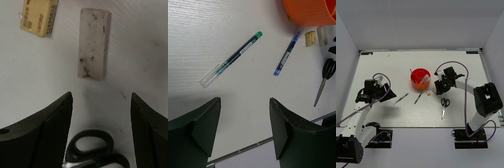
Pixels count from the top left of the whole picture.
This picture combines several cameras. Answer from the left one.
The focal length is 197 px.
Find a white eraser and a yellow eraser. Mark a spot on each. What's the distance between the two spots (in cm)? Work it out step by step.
White eraser: pixel (94, 44), depth ≈ 14.7 cm
Yellow eraser: pixel (39, 17), depth ≈ 14.8 cm
Difference in the image plane ≈ 4.7 cm
Depth difference = 14.8 - 14.7 = 0.1 cm
Total distance = √(difference in the image plane² + depth difference²) = √(4.7² + 0.1²) = 4.7 cm
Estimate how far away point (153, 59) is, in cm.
14.9
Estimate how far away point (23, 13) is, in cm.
15.1
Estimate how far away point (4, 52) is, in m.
0.18
